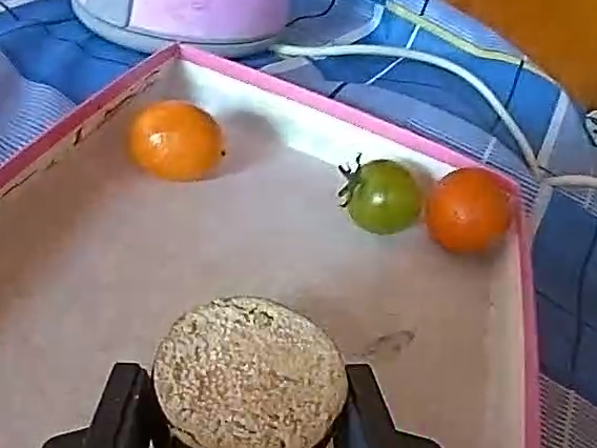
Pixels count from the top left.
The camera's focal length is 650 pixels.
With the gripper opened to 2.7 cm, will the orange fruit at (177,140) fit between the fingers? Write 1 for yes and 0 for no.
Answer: 0
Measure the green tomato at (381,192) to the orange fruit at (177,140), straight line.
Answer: 8.6 cm or so.
